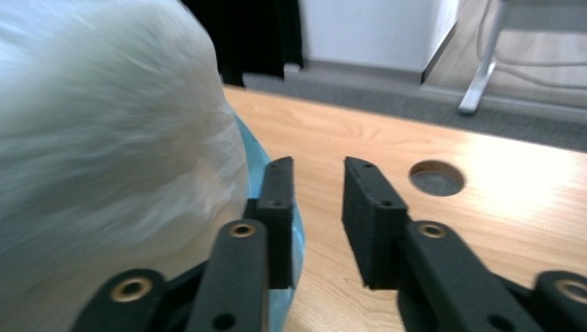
Figure out whether the surface at column 542, row 233 or the surface at column 375, row 266 is nearer the camera. -> The surface at column 375, row 266, by the look of it.
Camera distance of the surface at column 392, row 111? -> I'd estimate 1485 millimeters.
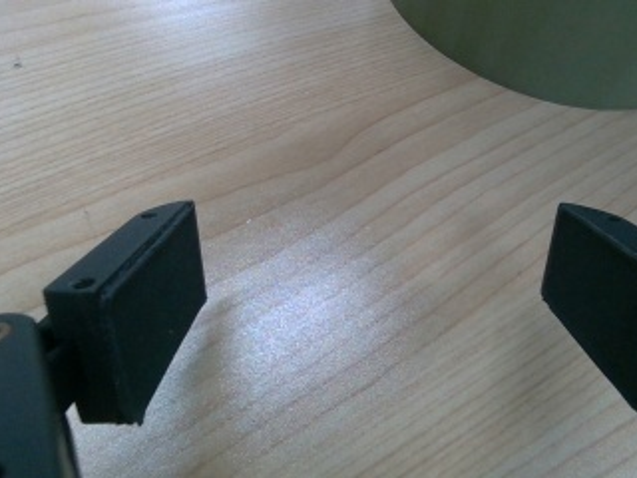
Figure out whether the surface at column 92, row 68 or the surface at column 530, row 367 is nearer the camera. -> The surface at column 530, row 367, by the look of it.
Camera distance of the surface at column 512, row 66? -> I'd estimate 156 millimeters.
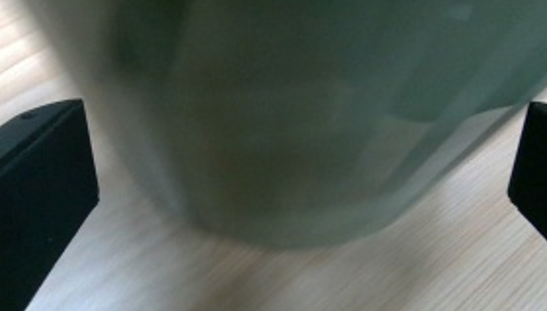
Camera distance of the surface at column 167, row 237? -> I'd estimate 161 millimeters.
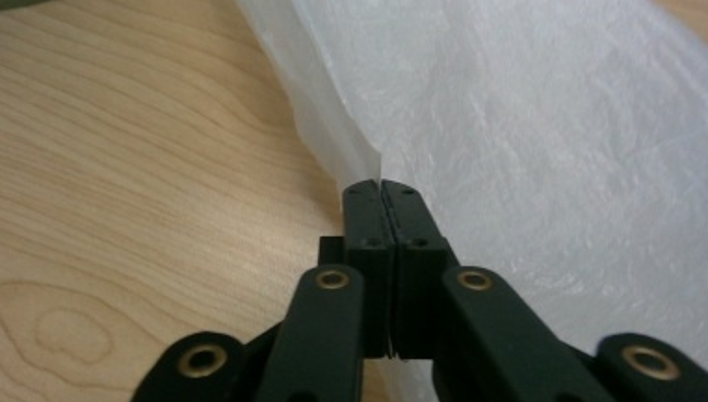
Camera distance of the surface at column 432, row 248? -> I'd estimate 78 millimeters.
